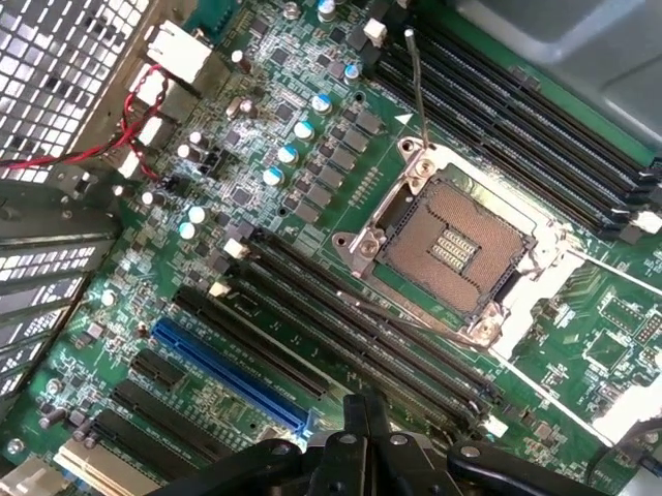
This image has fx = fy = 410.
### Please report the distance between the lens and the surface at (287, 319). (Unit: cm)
Looks like 20.3 centimeters.

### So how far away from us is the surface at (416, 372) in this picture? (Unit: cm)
20.7 centimeters from the camera.

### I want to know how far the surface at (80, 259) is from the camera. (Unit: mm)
That's 191 millimeters.

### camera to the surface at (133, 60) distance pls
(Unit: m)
It's 0.170 meters away.

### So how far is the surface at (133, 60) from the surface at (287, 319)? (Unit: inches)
Straight line: 5.3 inches.

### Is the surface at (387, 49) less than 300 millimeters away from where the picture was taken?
yes

